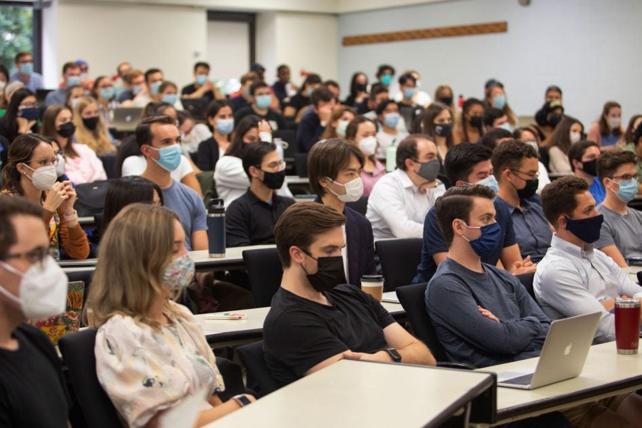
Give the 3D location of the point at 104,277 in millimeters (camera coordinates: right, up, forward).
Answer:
(-602, -178, 2477)

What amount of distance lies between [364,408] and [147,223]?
0.79m

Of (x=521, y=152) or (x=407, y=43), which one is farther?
(x=407, y=43)

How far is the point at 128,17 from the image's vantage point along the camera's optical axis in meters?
13.9

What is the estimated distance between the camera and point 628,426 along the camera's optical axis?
319cm

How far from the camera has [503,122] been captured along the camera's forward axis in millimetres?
8776

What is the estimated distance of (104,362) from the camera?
237 cm

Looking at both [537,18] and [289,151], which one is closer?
[289,151]

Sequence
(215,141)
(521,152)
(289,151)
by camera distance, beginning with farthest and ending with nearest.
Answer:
(289,151) → (215,141) → (521,152)

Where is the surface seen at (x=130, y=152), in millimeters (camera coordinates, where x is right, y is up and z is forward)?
(-1250, 401, 5842)

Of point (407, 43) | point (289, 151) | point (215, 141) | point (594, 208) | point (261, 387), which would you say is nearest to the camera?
point (261, 387)

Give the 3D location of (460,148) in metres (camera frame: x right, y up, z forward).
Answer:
(0.75, 0.35, 4.80)

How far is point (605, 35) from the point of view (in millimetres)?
12105

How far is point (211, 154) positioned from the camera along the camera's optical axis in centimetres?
760

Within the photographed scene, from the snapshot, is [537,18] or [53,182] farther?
[537,18]

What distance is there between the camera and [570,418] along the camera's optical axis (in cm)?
324

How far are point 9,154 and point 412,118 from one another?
627 cm

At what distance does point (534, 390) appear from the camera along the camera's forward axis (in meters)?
2.64

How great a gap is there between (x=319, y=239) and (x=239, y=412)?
823 millimetres

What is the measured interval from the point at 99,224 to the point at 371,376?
2.83 meters

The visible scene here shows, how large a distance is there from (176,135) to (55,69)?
29.3 ft

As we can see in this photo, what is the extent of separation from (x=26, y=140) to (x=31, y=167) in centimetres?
16

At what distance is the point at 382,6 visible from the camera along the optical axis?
15.0m
